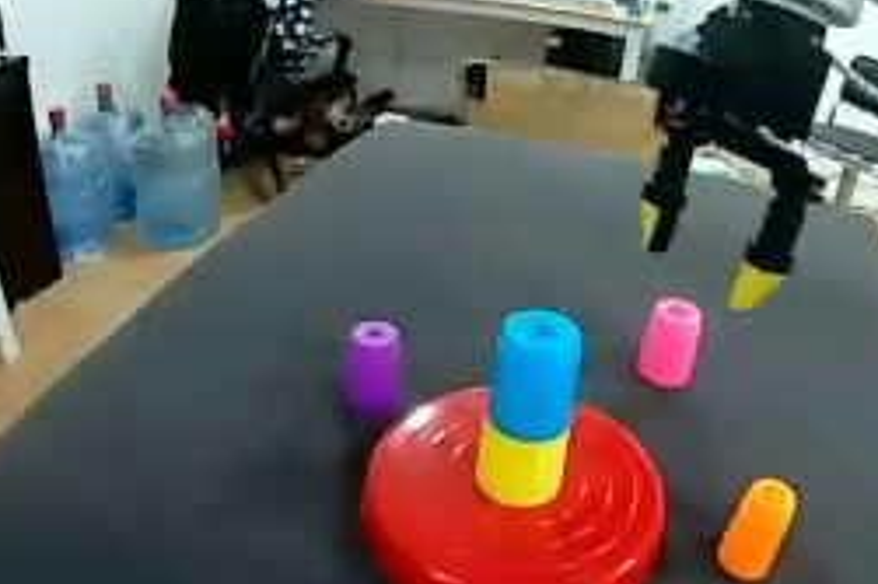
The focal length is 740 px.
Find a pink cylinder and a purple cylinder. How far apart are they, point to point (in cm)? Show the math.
Pink cylinder: pixel (676, 326), depth ≈ 50.4 cm
Purple cylinder: pixel (372, 347), depth ≈ 45.6 cm
Difference in the image plane ≈ 20.9 cm
Depth difference = 50.4 - 45.6 = 4.8 cm
Distance = sqrt(difference in the image plane^2 + depth difference^2) = sqrt(20.9^2 + 4.8^2) = 21.4 cm
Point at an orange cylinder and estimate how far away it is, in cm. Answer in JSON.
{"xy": [753, 536], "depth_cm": 37.0}
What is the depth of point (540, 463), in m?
0.376
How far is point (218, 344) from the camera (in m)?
0.537
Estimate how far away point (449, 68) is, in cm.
281.2
